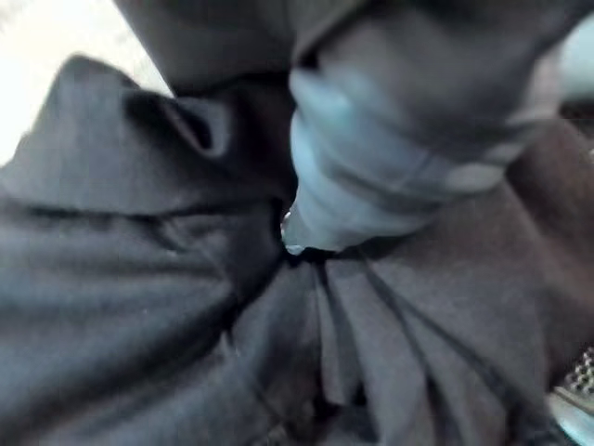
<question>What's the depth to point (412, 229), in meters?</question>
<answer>0.066 meters</answer>
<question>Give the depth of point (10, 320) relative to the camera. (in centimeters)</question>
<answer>8.9 centimeters</answer>
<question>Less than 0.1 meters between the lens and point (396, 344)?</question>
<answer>yep</answer>
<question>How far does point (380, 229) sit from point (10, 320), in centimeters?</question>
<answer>11.4 centimeters</answer>
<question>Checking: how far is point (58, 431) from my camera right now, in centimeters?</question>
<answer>7.8 centimeters</answer>
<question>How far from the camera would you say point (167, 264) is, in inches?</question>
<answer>3.5 inches</answer>
